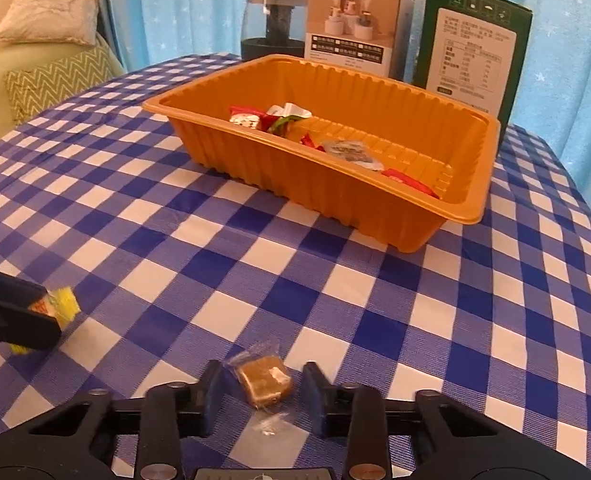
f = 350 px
Operator: Are the camera and the surface at column 423, row 173 separated by more than 50 cm?
Robot: No.
Operator: If you stretched a string from the surface at column 134, row 62 straight to the surface at column 27, row 84, how long would it be?
Robot: 48.2 cm.
Operator: Which one's further back, the surface at column 291, row 411 or the surface at column 134, row 62?
Robot: The surface at column 134, row 62.
Operator: Is the surface at column 314, row 326 nearer to the camera than the surface at column 81, row 228, or the other way round?
Robot: The surface at column 314, row 326.
Operator: Depth estimate for the surface at column 27, row 84, please.
Robot: 89.0 cm.
